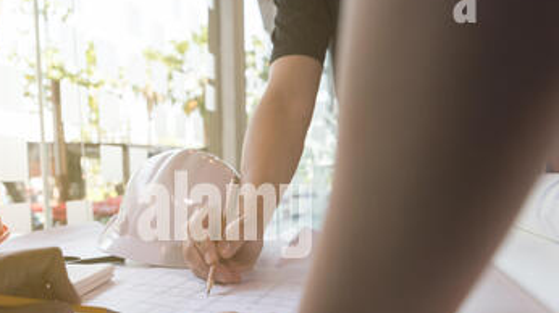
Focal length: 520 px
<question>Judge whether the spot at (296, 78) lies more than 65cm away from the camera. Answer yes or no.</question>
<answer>yes</answer>
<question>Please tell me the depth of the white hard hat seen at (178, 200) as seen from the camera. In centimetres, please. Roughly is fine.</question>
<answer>approx. 82cm</answer>
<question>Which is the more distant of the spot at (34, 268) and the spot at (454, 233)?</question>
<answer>the spot at (34, 268)</answer>
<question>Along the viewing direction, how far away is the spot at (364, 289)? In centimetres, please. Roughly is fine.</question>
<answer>approx. 31cm</answer>
